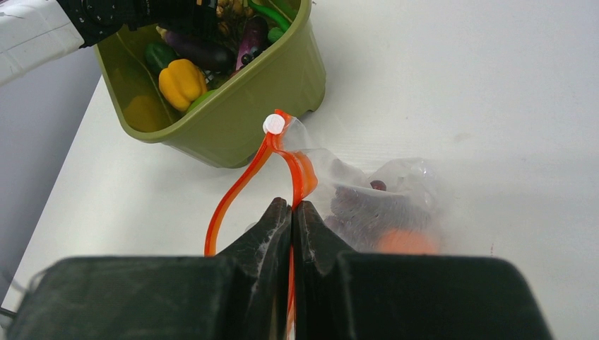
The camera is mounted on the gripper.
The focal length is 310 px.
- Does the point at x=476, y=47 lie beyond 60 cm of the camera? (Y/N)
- N
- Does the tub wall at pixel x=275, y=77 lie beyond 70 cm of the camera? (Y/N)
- N
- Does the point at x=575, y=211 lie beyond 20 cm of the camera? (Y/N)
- Y
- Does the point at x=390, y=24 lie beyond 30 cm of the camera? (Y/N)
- Y
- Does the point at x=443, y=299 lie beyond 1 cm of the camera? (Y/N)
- Y
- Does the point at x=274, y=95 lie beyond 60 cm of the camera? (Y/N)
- N
